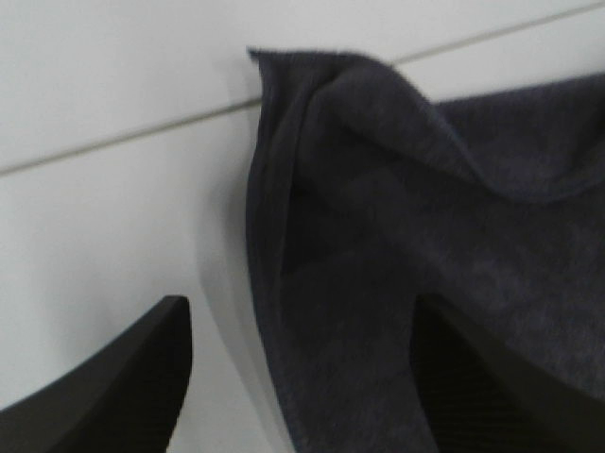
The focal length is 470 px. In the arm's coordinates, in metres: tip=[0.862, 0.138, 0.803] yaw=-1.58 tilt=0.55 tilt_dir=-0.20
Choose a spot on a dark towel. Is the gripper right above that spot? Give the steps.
Dark towel: pixel (389, 197)
Going straight down, the gripper lands at: (276, 313)
Gap right in the picture: about 0.052 m
Gap up in the picture: about 0.051 m
Picture right, in the arm's axes = (cos(yaw), sin(yaw)) = (cos(-1.58), sin(-1.58)) = (-0.009, -1.000)
Picture up, in the arm's axes = (-sin(yaw), cos(yaw)) = (1.000, -0.009)
Move = gap right * picture right + gap up * picture up = 0.052 * (-0.009, -1.000) + 0.051 * (1.000, -0.009) = (0.051, -0.052) m
Target = tip + move = (0.862, 0.138) + (0.051, -0.052) = (0.913, 0.086) m
Distance to move = sqrt(0.051^2 + (-0.052)^2) = 0.073 m
Lined up (within 0.02 m)? 0.073 >= 0.02, so no
